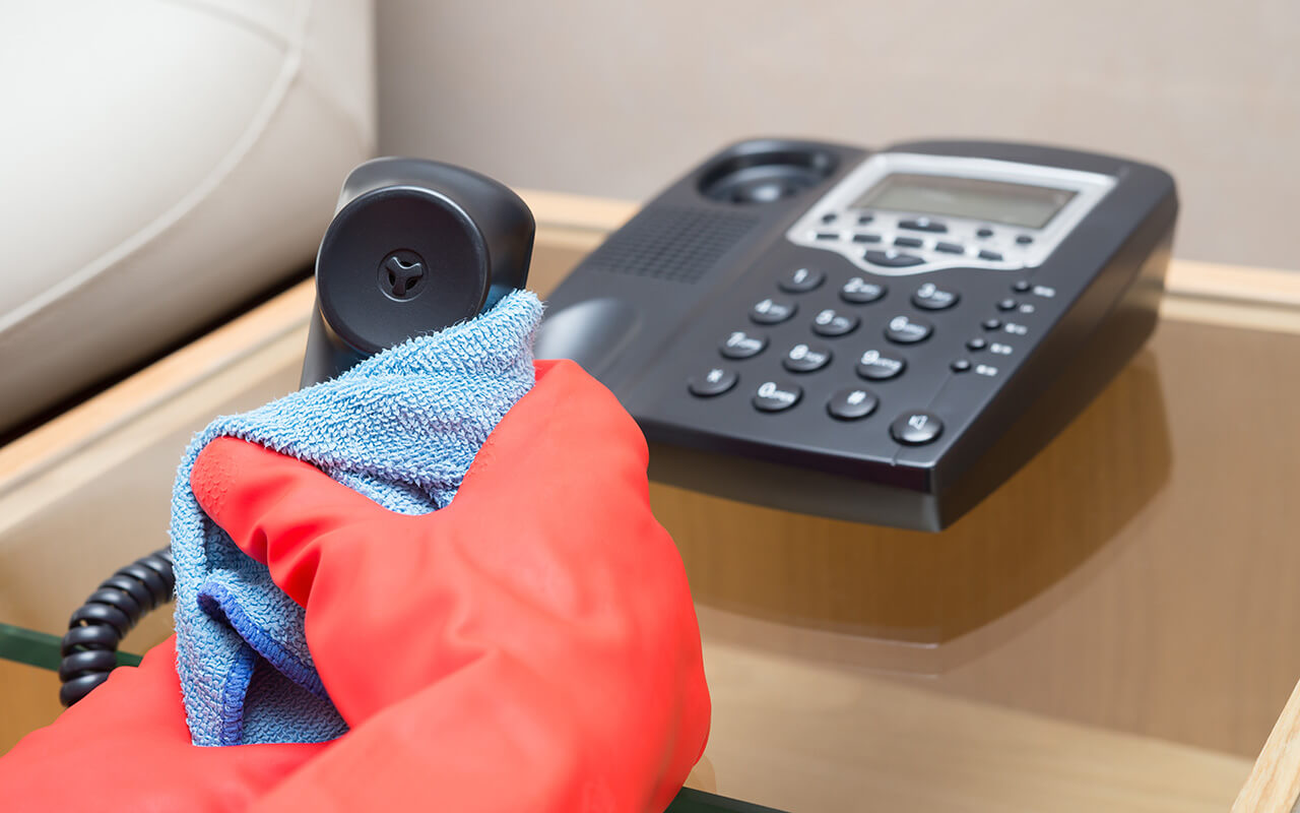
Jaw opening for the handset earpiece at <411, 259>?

around 50 mm

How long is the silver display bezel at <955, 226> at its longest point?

around 103 mm

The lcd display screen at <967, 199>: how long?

around 64 mm

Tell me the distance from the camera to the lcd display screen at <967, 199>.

around 574 mm

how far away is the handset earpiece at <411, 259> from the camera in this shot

around 367 mm

